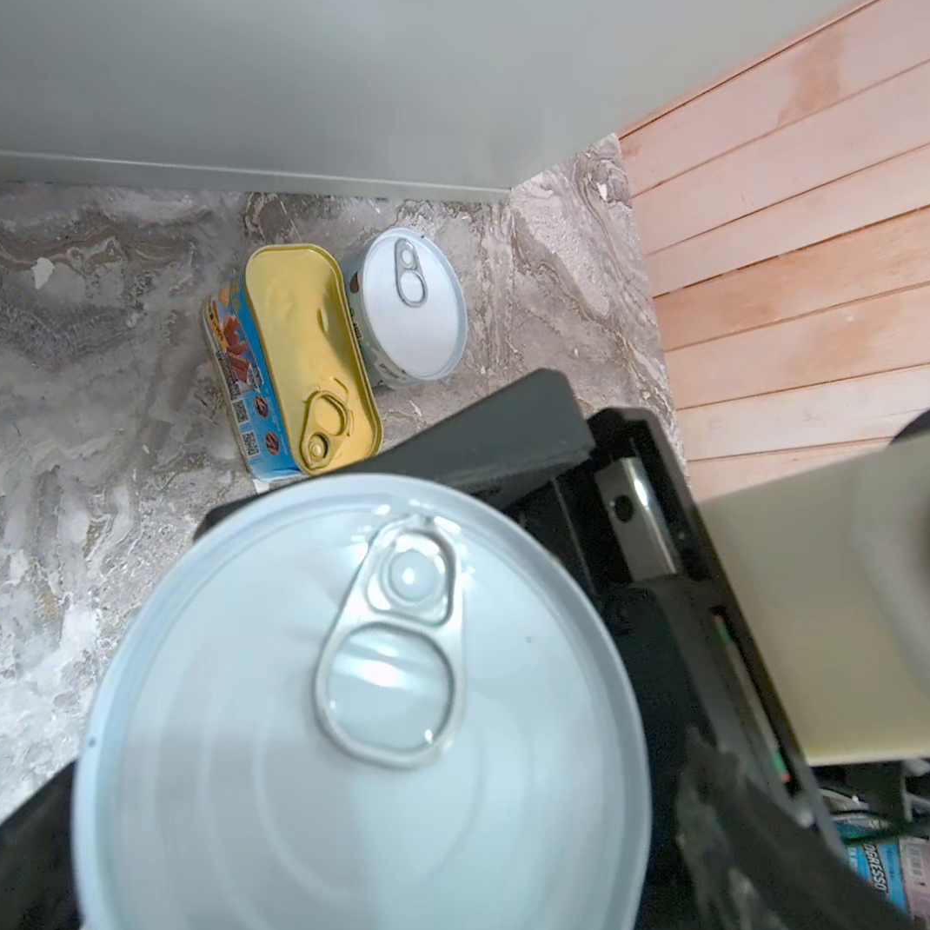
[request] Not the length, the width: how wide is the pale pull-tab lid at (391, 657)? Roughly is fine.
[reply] 20 mm
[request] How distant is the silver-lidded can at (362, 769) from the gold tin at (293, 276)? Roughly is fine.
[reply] 224 mm
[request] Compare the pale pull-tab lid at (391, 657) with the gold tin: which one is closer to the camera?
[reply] the pale pull-tab lid
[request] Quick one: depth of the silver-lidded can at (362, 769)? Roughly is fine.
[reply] 81 mm
